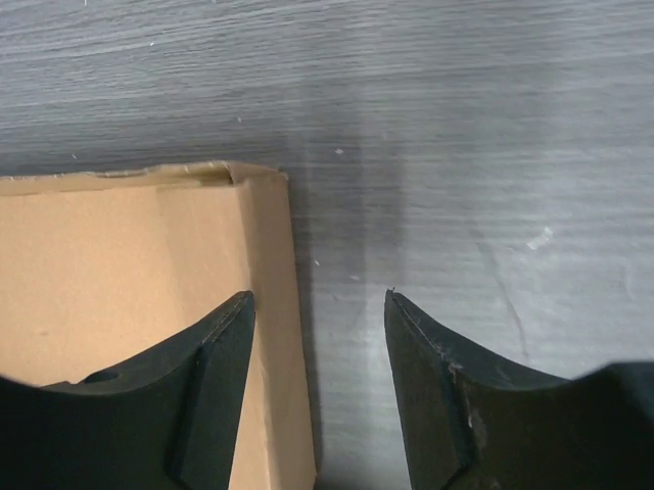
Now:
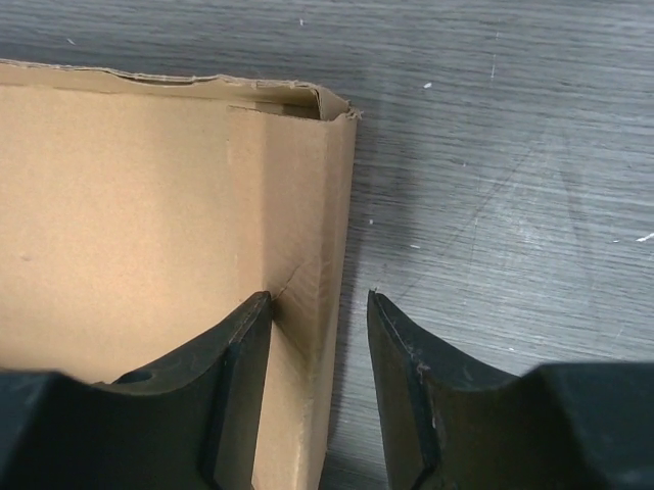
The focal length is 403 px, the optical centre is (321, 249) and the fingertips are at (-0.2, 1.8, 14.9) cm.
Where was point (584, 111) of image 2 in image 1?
[459, 154]
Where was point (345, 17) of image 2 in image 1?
[271, 112]
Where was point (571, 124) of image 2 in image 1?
[453, 164]
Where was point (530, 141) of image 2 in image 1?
[425, 181]
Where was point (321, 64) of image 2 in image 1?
[259, 147]
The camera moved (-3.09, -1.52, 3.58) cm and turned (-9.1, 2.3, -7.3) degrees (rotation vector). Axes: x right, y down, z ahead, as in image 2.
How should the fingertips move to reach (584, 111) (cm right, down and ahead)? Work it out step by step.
Same point in image 1: (459, 154)
Lens distortion: small
With the camera's turn undone = (459, 154) rotated by (9.1, -2.3, 7.3) degrees = (463, 104)
Shift in x = 463 - 584 = -121 px
Pixels from centre = 463 - 321 = 142 px
Depth = (focal length * move right - pixels from centre * move ahead) / shift = (403 * (-3.09) - 142 * 3.58) / (-121) = (-1245.27 - 508.36) / (-121) = -1753.63 / (-121) = 14.5 cm
Right of the camera = (x - centre x) * depth / focal length = (584 - 321) * 14.5 / 403 = 9.5 cm
Down from the camera = (y - centre y) * depth / focal length = (111 - 249) * 14.5 / 403 = -5.0 cm
Offset = (right, down, depth) - fingertips = (9.5, -5.0, 14.5) - (-0.2, 1.8, 14.9) = (9.7, -6.8, -0.4) cm
Would closing now pinch that exact spot? no
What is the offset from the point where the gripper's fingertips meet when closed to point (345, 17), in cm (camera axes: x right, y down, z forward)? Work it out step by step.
Same point in image 1: (271, 112)
Lens distortion: small
With the camera's turn undone = (271, 112) rotated by (9.1, -2.3, 7.3) degrees = (274, 28)
Shift in x = 274 - 345 = -71 px
Pixels from centre = 274 - 321 = -47 px
Depth = (focal length * move right - pixels from centre * move ahead) / shift = (403 * (-3.09) - (-47) * 3.58) / (-71) = (-1245.27 - (-168.26)) / (-71) = -1077.01 / (-71) = 15.2 cm
Right of the camera = (x - centre x) * depth / focal length = (345 - 321) * 15.2 / 403 = 0.9 cm
Down from the camera = (y - centre y) * depth / focal length = (17 - 249) * 15.2 / 403 = -8.8 cm
Offset = (right, down, depth) - fingertips = (0.9, -8.8, 15.2) - (-0.2, 1.8, 14.9) = (1.1, -10.6, 0.3) cm
Would closing now pinch that exact spot? no
